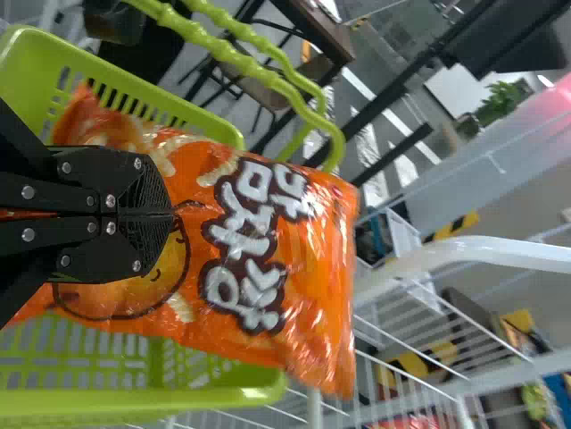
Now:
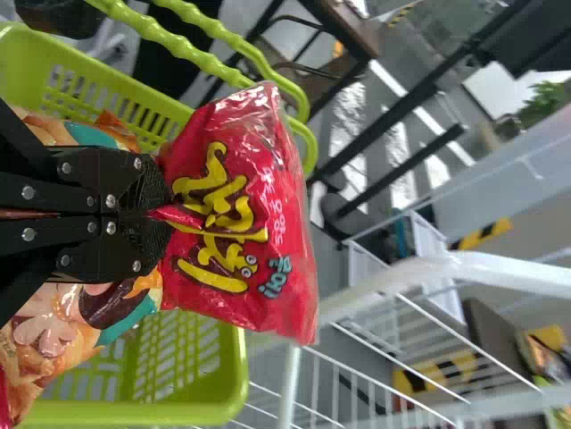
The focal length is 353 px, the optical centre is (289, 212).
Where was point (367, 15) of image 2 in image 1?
[340, 20]
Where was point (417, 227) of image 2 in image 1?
[393, 223]
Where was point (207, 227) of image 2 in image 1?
moved
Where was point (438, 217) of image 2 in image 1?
[411, 213]
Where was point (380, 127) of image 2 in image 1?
[352, 128]
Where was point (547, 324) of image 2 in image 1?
[517, 309]
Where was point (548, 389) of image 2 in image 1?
[538, 359]
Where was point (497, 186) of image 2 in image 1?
[465, 181]
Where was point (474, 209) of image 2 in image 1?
[444, 204]
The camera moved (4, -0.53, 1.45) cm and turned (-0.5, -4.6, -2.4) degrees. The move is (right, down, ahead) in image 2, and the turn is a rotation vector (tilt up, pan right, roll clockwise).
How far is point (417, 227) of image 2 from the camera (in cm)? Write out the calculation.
In image 1: (393, 223)
Lens distortion: small
Corrected for the turn = (393, 223) rotated by (0.5, 4.6, 2.4) degrees = (424, 225)
Disparity in x = 424 - 417 = 7 px, too small to triangulate
Depth ≈ 178.5 cm
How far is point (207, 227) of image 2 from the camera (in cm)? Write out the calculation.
In image 1: it moved, so can't triangulate
Depth ≈ 17.1 cm
